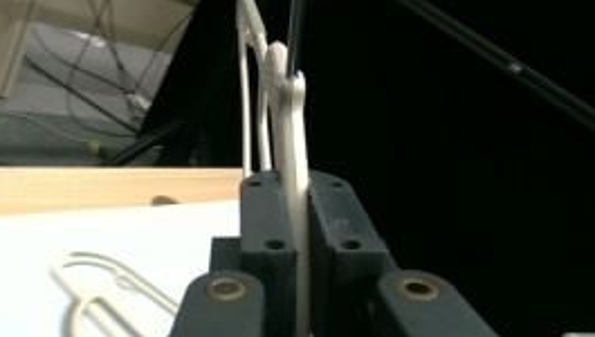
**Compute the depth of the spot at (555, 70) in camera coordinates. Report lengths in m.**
1.070 metres or so.

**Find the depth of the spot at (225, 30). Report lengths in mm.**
Somewhere near 1502 millimetres.

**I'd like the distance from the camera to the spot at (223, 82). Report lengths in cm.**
Roughly 155.9 centimetres from the viewpoint.

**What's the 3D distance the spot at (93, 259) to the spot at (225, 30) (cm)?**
About 115.9 centimetres.

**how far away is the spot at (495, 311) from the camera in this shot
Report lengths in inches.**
It's 44.4 inches away.

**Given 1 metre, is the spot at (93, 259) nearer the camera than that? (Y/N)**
Y

